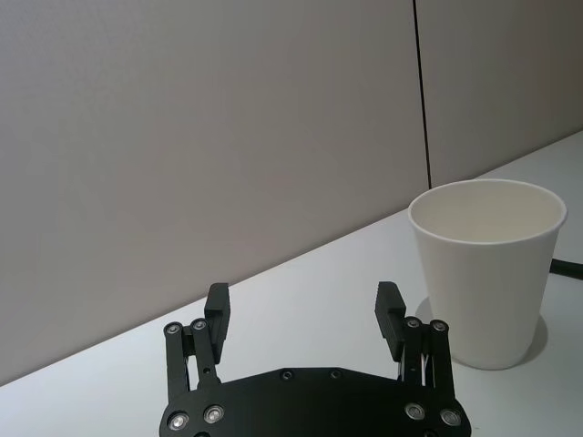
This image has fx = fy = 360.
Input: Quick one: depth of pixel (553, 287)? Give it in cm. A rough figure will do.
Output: 30cm
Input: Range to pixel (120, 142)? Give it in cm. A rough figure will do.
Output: 33cm
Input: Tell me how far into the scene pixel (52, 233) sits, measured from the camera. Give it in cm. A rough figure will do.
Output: 33cm
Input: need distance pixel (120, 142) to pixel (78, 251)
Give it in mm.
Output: 115mm
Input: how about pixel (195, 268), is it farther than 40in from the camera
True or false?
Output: False
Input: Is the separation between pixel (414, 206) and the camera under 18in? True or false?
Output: True
